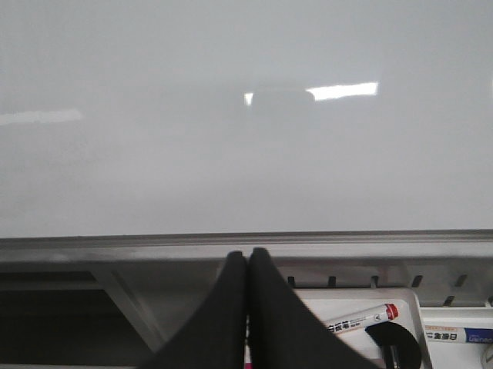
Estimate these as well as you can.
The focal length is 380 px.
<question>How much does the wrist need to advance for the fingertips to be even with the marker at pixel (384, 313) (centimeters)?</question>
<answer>It's 19.8 cm.</answer>
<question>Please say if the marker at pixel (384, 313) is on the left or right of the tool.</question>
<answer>Hmm, right.</answer>
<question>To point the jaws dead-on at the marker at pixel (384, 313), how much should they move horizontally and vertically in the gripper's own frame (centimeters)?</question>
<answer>You'd move 13.3 cm to the right and 18.3 cm down.</answer>
